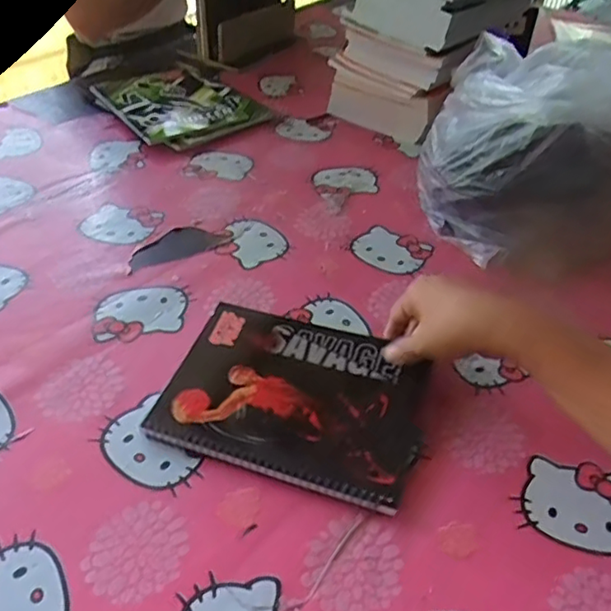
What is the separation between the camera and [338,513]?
0.420m

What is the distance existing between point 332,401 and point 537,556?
178 millimetres

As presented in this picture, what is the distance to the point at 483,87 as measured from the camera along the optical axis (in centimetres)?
58.4

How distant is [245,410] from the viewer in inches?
18.48

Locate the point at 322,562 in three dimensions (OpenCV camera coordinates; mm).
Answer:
(11, 167, 395)

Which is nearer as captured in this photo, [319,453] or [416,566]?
[416,566]

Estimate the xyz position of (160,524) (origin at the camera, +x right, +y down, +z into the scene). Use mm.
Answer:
(-98, 148, 409)

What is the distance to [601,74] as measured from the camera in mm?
511

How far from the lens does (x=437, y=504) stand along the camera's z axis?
0.428 meters

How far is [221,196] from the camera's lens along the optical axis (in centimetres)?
71.8

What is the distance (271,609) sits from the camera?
1.216 feet

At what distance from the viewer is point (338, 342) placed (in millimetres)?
522

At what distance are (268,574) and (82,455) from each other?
0.163 m

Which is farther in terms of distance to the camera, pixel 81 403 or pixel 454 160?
pixel 454 160

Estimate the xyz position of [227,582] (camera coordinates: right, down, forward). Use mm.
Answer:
(-49, 174, 383)

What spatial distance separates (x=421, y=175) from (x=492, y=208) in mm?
119

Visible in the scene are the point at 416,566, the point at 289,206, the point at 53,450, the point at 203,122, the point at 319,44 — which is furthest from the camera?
the point at 319,44

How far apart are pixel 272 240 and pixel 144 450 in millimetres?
284

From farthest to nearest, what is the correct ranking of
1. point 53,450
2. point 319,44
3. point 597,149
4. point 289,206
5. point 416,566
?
point 319,44 > point 289,206 > point 597,149 > point 53,450 > point 416,566

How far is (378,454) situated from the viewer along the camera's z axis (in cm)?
45.1

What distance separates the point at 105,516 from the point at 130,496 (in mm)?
20

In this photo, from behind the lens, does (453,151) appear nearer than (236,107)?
Yes

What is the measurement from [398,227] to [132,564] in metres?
0.442
